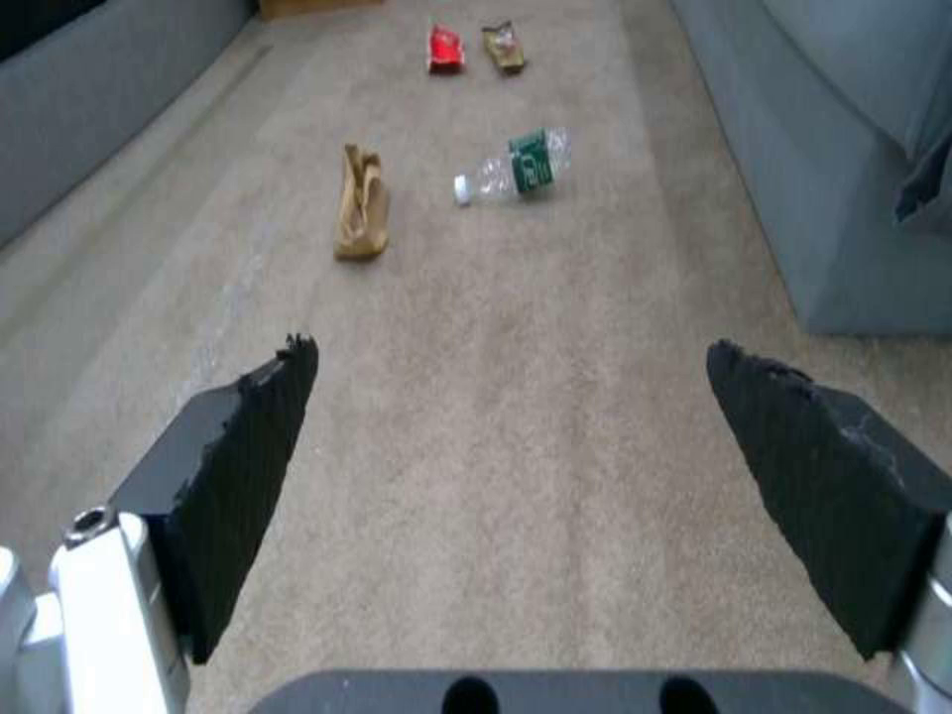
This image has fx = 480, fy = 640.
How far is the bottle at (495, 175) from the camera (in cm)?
69.5
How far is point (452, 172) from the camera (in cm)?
81.8
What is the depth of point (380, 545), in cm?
44.0
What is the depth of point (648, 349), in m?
0.535
